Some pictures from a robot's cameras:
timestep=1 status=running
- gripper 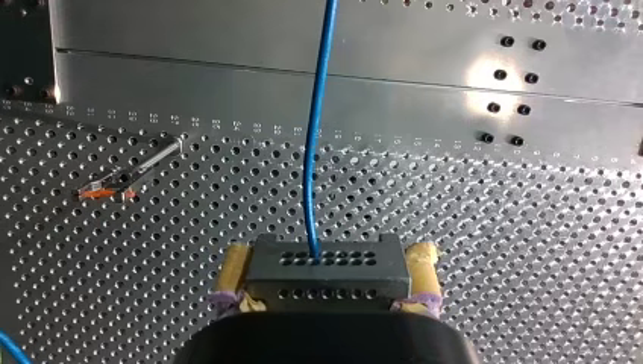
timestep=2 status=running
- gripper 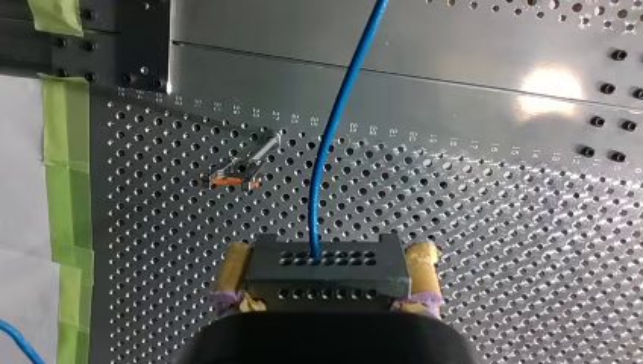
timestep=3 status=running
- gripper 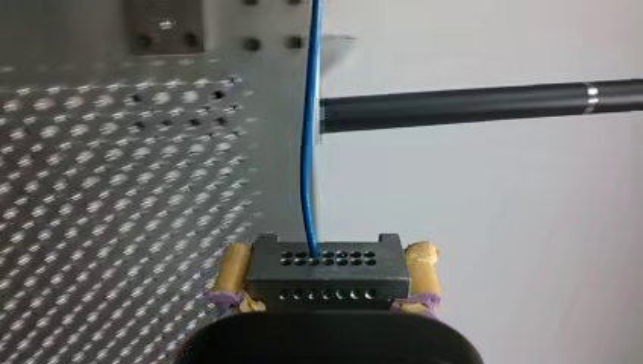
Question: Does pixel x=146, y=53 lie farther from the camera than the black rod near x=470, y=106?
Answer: nope

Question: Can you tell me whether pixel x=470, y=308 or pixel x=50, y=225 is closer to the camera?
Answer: That's pixel x=50, y=225.

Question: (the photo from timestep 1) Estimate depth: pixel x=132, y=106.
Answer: 43.9 centimeters or so.

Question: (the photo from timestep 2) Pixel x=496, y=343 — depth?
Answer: About 51.6 centimeters from the camera.

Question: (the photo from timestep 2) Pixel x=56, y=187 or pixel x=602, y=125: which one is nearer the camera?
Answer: That would be pixel x=602, y=125.

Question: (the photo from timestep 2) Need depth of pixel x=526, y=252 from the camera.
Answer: Somewhere near 48.2 centimeters.

